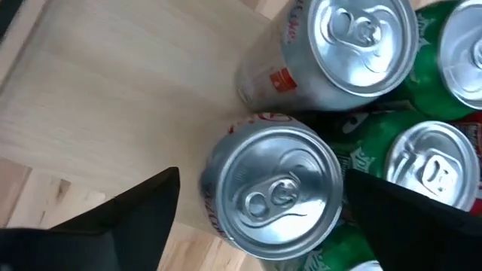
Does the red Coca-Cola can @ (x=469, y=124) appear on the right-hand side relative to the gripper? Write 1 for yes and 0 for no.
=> 1
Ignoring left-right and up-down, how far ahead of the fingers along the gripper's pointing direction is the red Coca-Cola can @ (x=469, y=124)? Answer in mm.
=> The red Coca-Cola can @ (x=469, y=124): 41 millimeters.
